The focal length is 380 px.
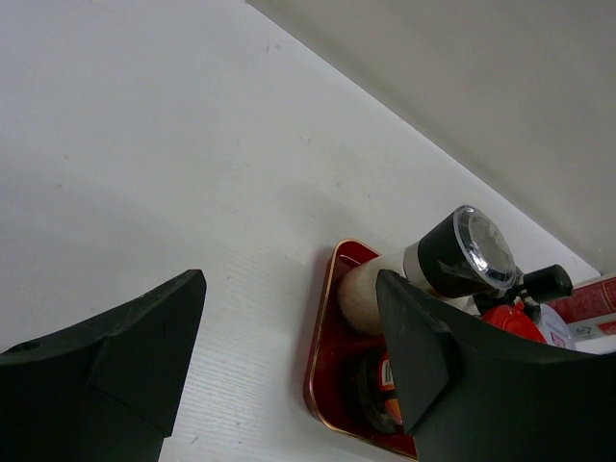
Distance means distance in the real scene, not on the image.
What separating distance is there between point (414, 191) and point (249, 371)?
33.4cm

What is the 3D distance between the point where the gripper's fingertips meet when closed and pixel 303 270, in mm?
181

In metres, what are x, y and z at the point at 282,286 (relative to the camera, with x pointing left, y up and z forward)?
(0.015, -0.041, 0.311)

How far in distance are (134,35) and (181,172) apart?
0.151 metres

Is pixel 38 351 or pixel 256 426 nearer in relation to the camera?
pixel 38 351

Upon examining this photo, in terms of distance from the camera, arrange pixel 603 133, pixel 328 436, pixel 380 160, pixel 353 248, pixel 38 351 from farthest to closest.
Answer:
pixel 603 133 → pixel 380 160 → pixel 353 248 → pixel 328 436 → pixel 38 351

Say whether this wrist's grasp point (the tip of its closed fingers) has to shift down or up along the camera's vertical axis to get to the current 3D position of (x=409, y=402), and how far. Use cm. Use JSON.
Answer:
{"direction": "down", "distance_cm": 3.1}

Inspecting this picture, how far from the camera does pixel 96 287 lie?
0.233 m

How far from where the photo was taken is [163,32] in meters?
0.366

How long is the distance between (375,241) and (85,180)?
0.275 m

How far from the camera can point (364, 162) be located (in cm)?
45.9

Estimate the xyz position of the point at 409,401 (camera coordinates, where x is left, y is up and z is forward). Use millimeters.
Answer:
(-31, -47, 106)

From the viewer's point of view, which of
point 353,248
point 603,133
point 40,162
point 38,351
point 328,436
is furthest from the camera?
point 603,133

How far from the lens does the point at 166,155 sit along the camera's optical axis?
30.4 cm

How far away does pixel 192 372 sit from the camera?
24.2 cm

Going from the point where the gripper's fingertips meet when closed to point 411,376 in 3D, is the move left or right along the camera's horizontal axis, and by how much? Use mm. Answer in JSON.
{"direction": "right", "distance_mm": 36}

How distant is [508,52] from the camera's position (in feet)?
1.647

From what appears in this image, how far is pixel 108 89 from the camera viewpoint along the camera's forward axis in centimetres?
30.1

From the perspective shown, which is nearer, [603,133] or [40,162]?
[40,162]

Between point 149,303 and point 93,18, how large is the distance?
13.21 inches

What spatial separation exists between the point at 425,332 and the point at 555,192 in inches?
28.67

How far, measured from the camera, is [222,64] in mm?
394

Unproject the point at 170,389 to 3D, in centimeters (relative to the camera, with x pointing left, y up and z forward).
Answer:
(3.9, -4.6, 11.2)

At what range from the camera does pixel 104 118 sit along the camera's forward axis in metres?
0.288

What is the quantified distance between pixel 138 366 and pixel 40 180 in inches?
8.29

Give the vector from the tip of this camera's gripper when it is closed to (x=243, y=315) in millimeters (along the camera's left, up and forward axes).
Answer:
(38, -42, 130)

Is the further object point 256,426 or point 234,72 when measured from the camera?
point 234,72
